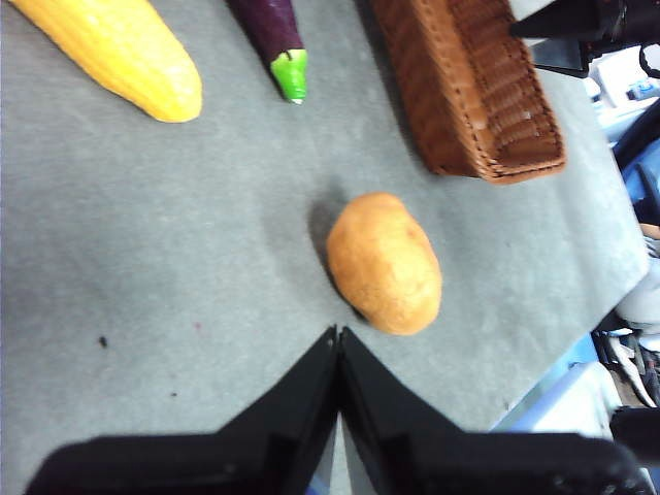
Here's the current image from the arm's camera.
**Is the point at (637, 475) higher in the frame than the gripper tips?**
no

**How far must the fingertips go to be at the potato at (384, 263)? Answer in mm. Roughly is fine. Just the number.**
137

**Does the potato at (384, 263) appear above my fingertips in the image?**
yes

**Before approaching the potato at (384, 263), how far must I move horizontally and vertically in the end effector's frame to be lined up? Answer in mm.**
right: 27, then down: 30

